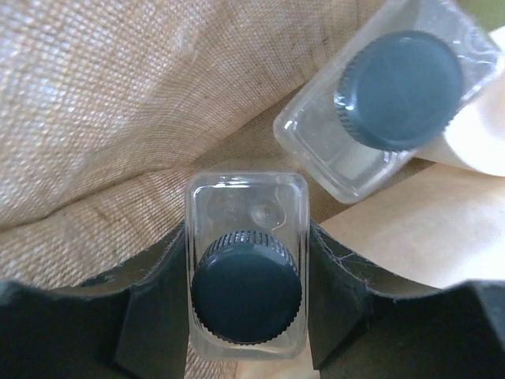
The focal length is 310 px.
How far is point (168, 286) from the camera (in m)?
0.083
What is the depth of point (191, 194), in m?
0.122
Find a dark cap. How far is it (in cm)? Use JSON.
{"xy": [246, 286], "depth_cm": 9.8}
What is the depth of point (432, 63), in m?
0.086
